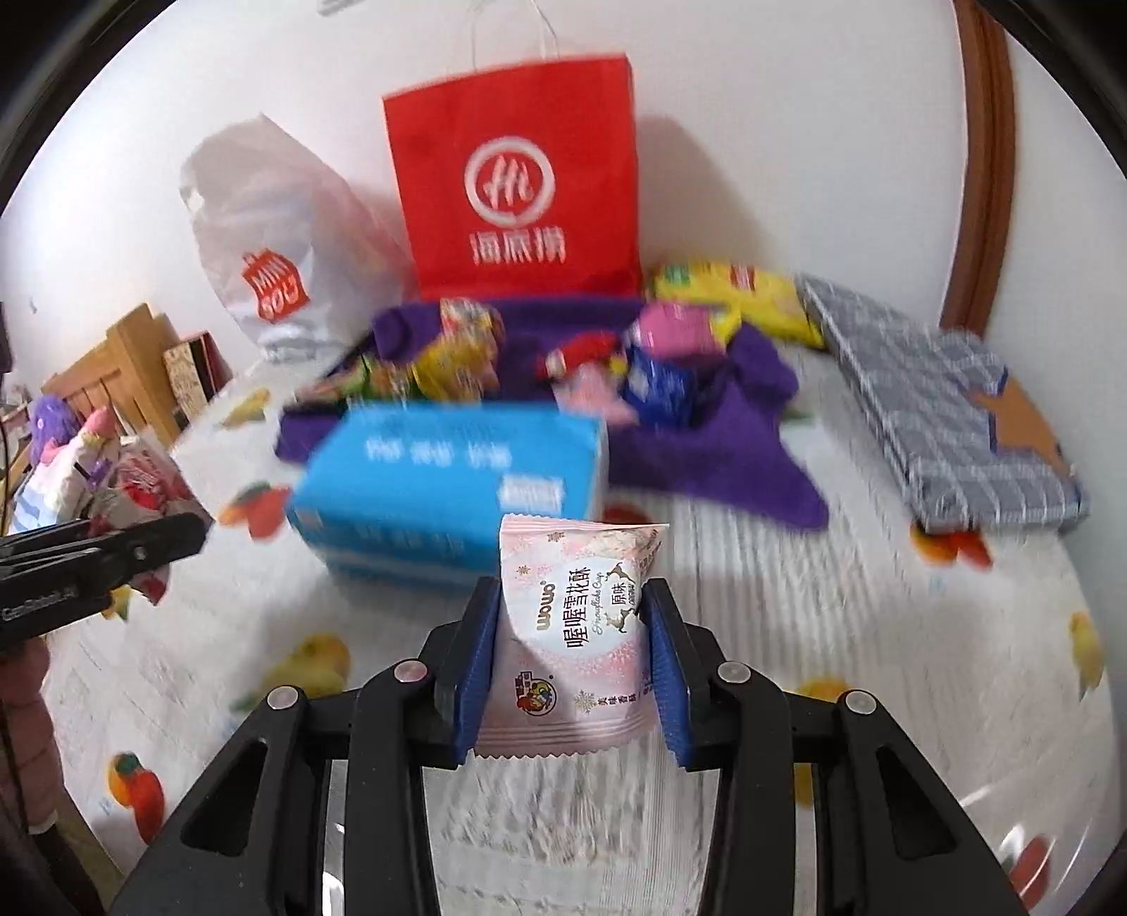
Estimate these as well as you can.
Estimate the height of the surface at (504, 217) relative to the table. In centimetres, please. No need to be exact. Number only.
12
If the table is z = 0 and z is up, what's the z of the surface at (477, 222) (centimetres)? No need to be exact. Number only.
12
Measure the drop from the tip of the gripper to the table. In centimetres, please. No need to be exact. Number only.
7
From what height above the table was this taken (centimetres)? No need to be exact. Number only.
19
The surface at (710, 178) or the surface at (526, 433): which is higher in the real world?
surface at (710, 178)
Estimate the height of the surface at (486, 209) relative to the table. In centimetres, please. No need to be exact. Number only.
13
